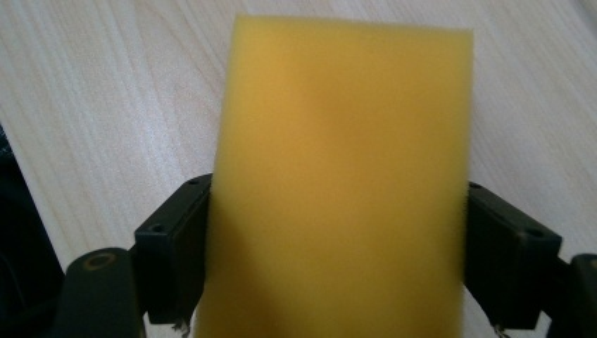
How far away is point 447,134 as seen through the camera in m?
0.081

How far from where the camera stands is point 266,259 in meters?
0.080

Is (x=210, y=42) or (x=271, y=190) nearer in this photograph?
(x=271, y=190)

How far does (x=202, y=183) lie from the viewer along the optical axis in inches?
3.44

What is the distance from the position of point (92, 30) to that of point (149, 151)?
0.188 ft

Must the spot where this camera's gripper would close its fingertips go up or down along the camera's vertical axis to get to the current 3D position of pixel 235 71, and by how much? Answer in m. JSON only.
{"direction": "up", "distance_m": 0.034}

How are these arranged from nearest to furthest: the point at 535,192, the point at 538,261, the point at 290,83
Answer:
the point at 538,261 < the point at 290,83 < the point at 535,192

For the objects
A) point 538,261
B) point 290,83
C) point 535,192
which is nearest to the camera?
point 538,261

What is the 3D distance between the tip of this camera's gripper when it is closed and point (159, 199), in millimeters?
61

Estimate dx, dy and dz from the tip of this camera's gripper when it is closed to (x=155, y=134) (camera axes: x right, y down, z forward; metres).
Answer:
(-0.064, -0.020, 0.006)

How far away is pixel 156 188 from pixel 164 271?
0.191ft

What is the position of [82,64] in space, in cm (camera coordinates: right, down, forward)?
(-8.7, -4.2, 12.3)

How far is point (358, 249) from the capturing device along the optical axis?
7.8cm

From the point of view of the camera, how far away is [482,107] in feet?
0.372

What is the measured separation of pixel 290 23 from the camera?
0.085 meters

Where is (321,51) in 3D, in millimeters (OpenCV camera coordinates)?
(6, -32, 83)

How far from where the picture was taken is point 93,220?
11.5cm

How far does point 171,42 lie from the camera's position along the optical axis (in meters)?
0.122

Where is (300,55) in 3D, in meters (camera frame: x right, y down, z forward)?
(0.001, -0.031, 0.084)

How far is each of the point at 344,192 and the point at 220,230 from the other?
3.4 centimetres

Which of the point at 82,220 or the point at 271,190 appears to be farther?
the point at 82,220

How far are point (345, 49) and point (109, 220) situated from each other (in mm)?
104

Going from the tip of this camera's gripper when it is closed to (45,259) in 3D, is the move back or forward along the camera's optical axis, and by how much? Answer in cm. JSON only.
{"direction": "forward", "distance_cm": 5.9}

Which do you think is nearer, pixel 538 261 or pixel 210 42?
pixel 538 261

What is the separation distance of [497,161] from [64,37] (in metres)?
0.177

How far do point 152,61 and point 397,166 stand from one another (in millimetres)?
103

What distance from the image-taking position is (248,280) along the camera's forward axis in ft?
0.262
